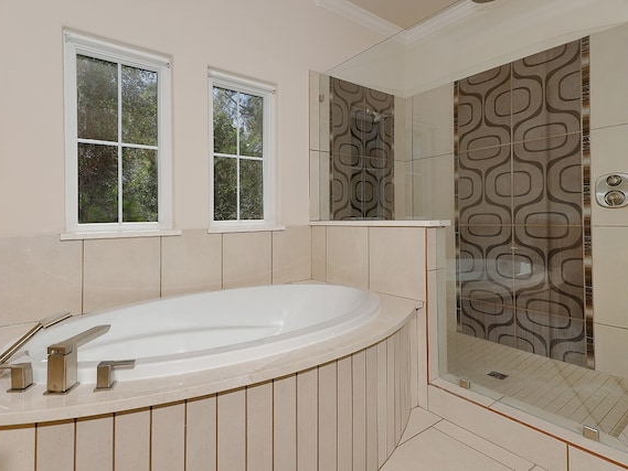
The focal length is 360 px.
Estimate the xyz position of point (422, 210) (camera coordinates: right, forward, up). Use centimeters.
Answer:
(70, 232, 16)

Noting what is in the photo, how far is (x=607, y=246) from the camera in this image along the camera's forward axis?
1.58m

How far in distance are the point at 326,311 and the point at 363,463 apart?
927mm

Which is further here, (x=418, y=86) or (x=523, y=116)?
(x=418, y=86)

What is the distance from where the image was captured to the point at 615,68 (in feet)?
5.05

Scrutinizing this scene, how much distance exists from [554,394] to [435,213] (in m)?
1.10

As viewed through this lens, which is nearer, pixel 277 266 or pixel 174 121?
pixel 174 121

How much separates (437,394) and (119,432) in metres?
1.45

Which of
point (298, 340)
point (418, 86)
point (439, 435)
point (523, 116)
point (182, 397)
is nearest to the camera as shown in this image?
point (182, 397)

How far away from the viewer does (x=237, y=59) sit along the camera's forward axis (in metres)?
2.35

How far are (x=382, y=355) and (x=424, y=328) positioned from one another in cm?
48

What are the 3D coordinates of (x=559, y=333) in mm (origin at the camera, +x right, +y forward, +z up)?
(1270, 1844, -508)

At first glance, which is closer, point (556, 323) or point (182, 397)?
point (182, 397)

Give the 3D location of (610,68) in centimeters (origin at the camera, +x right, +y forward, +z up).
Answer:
(132, 157, 74)

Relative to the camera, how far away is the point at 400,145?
264 cm

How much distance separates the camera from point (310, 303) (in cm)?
226

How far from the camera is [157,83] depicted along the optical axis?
213 centimetres

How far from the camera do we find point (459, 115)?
2268 mm

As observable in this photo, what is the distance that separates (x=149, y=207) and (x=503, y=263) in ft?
6.69

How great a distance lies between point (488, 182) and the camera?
2122 millimetres

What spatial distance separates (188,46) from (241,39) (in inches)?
14.9

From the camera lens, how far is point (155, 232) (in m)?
2.05

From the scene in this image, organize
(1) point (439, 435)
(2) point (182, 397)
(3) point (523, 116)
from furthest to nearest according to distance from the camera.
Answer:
(3) point (523, 116) → (1) point (439, 435) → (2) point (182, 397)
